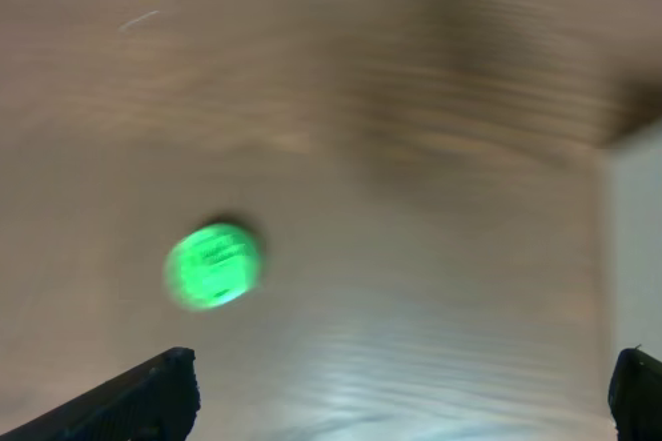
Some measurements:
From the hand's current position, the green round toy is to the left.
